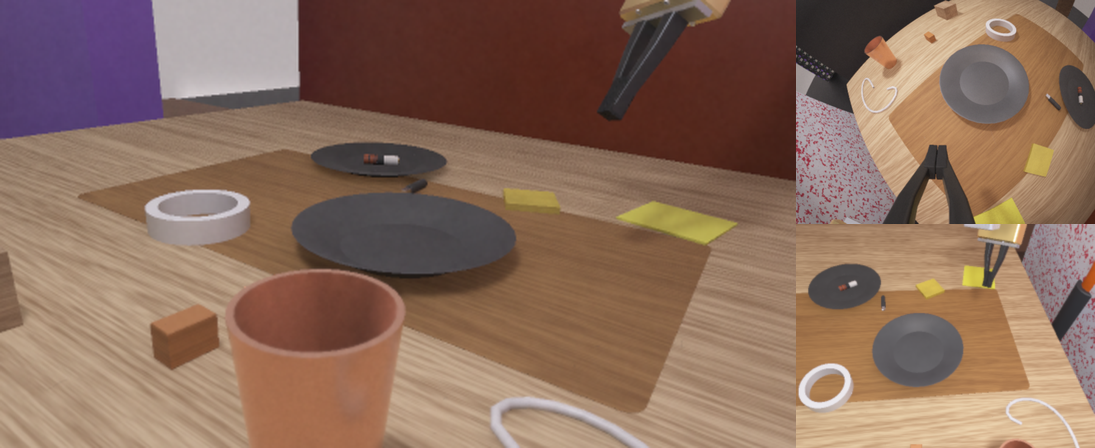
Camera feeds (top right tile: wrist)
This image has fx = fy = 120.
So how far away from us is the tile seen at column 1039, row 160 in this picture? Approx. 0.192 m.
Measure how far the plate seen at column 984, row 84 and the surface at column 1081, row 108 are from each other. Approx. 0.311 m.
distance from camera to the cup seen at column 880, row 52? Approx. 0.278 m.
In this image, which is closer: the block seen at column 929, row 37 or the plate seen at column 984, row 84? The plate.
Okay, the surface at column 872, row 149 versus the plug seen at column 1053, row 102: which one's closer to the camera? The plug seen at column 1053, row 102.
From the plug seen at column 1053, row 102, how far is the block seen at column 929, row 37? Approx. 0.386 m.
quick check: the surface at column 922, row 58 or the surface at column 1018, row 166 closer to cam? The surface at column 1018, row 166.
